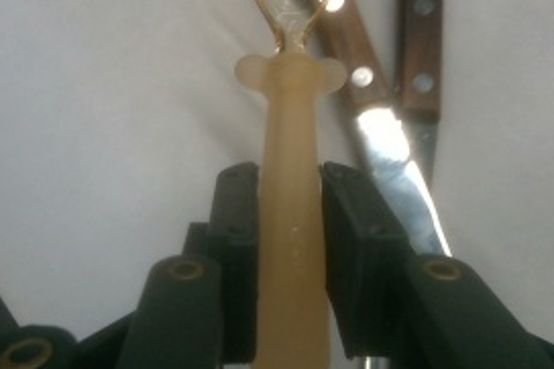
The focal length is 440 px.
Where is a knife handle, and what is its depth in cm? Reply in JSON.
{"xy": [422, 19], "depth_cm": 13.8}
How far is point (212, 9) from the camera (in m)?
0.153
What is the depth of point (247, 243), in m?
0.072
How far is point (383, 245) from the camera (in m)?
0.073
